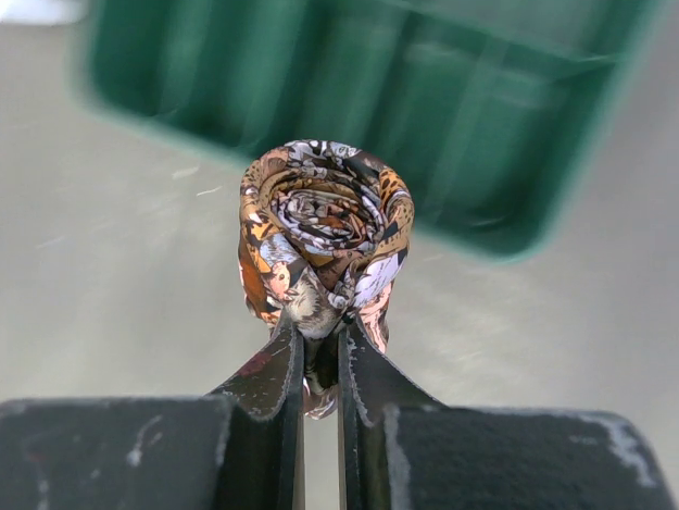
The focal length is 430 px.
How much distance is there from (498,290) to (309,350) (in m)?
0.25

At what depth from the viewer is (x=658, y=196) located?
286 millimetres

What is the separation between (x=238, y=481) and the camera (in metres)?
0.03

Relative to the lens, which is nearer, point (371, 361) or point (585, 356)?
point (371, 361)

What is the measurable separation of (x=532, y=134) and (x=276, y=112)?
0.593 feet

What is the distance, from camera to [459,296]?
1.073 ft

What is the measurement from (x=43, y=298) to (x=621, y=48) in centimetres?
49.2

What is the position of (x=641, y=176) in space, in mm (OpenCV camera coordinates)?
(204, -53, 286)

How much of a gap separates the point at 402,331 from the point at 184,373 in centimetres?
20.6

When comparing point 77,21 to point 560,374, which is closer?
point 560,374

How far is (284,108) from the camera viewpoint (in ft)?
1.03

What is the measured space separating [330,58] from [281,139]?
0.07m

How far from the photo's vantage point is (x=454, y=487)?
0.100ft

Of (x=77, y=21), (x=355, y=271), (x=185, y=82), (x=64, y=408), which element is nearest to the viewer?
(x=64, y=408)

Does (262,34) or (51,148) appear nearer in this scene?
(262,34)

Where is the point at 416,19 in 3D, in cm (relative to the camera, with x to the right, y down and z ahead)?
(4.6, -14.0, 25.2)

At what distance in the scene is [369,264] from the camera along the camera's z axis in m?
0.13

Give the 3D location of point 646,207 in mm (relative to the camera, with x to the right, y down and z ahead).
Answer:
(210, -33, 289)

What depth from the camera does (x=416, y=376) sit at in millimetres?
345

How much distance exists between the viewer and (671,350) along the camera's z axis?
30.2 cm

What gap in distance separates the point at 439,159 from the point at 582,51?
0.11 metres

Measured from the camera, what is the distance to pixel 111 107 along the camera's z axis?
27.2cm

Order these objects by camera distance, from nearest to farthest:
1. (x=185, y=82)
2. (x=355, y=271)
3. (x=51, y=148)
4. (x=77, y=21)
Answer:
(x=355, y=271) → (x=185, y=82) → (x=77, y=21) → (x=51, y=148)
